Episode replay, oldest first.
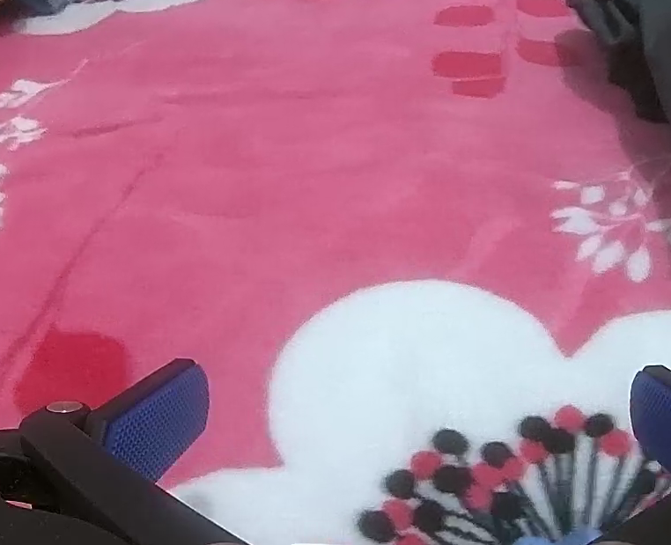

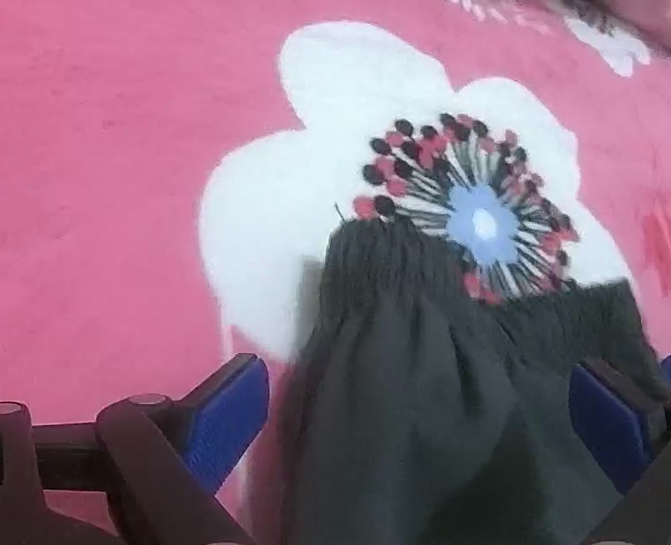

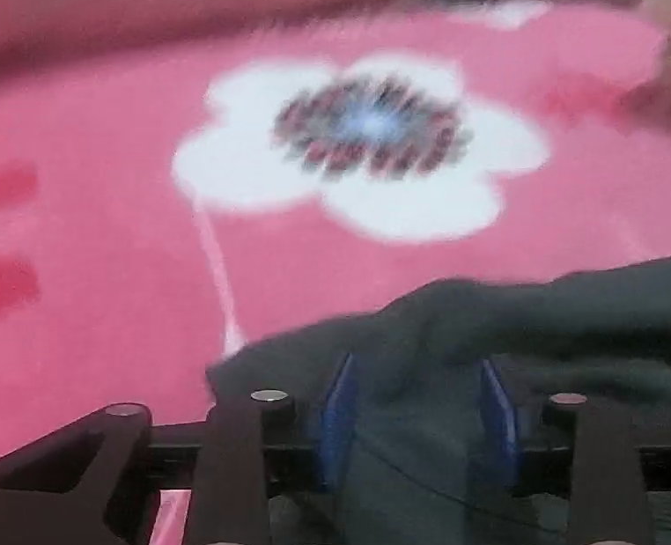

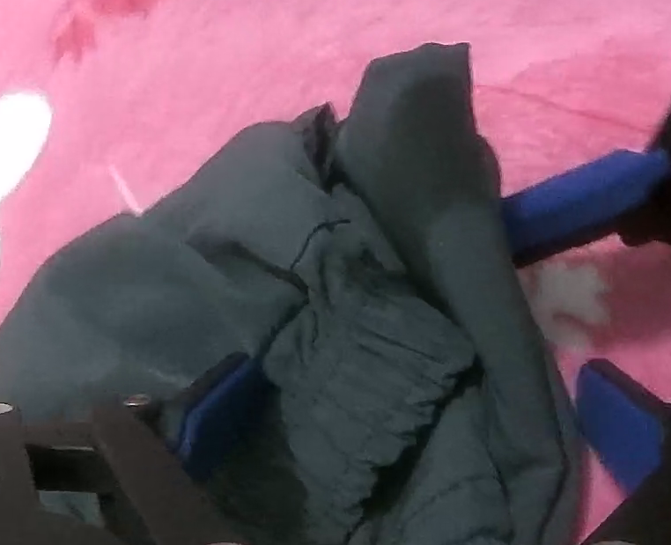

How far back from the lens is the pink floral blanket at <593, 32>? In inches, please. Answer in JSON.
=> {"result_in": 9.1}
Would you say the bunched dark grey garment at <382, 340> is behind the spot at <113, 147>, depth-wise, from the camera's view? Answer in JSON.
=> {"result": false}
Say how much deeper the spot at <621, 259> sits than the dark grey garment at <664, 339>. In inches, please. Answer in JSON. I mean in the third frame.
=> {"result_in": 5.2}
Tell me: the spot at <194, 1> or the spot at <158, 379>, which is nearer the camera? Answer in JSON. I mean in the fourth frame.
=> {"result": "spot at <158, 379>"}
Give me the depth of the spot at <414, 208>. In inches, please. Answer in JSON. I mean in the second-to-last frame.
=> {"result_in": 13.6}
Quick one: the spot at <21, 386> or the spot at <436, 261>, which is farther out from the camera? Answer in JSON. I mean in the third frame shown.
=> {"result": "spot at <436, 261>"}
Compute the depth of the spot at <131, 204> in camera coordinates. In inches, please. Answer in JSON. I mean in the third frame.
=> {"result_in": 12.9}
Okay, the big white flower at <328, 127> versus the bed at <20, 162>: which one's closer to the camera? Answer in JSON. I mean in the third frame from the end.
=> {"result": "bed"}
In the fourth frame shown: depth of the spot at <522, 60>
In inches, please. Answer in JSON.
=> {"result_in": 9.3}
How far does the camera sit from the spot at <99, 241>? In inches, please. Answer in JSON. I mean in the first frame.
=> {"result_in": 11.0}
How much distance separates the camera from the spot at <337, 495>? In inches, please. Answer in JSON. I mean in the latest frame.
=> {"result_in": 5.5}
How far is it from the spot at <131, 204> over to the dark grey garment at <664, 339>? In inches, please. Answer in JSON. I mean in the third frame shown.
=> {"result_in": 10.0}
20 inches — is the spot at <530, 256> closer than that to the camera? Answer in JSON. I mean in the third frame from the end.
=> {"result": true}
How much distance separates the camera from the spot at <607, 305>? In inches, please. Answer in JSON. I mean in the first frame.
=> {"result_in": 9.5}
